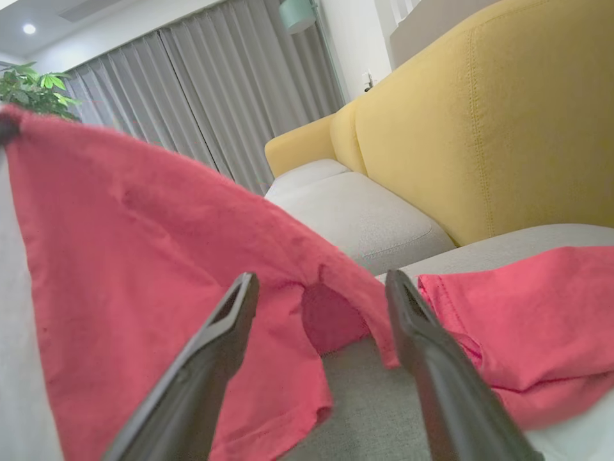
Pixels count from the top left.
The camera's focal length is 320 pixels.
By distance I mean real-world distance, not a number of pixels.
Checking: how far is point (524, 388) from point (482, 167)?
44.7 cm
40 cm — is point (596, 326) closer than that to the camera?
yep
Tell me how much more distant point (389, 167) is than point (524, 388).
89.1 cm
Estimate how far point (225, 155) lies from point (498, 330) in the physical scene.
370.2 cm
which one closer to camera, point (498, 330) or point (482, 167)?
point (498, 330)
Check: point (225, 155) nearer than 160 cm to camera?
nope
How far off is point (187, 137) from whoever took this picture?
358.7 cm
